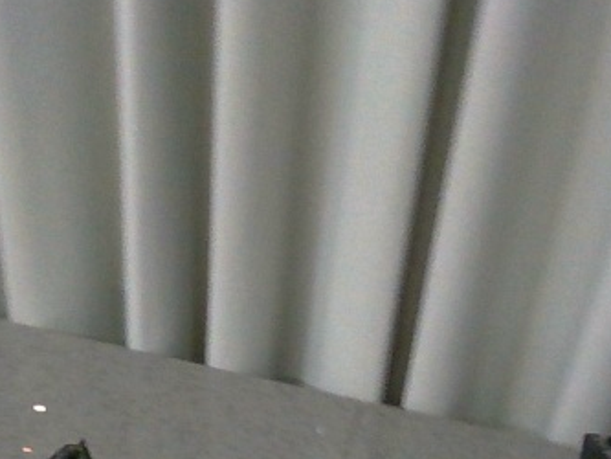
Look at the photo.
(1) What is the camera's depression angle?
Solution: 25°.
